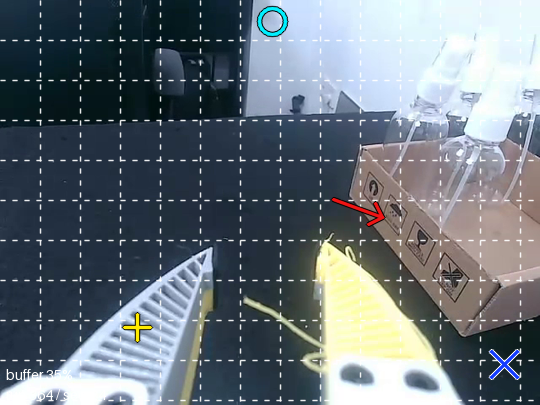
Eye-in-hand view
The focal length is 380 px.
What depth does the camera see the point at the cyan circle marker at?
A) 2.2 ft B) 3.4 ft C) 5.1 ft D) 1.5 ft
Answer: C)
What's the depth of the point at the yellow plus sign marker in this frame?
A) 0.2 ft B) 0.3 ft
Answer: B)
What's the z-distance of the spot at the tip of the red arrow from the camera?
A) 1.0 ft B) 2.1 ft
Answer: A)
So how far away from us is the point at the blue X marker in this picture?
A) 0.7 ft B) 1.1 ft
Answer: A)
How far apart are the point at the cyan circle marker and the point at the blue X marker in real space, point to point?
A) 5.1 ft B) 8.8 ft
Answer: A)
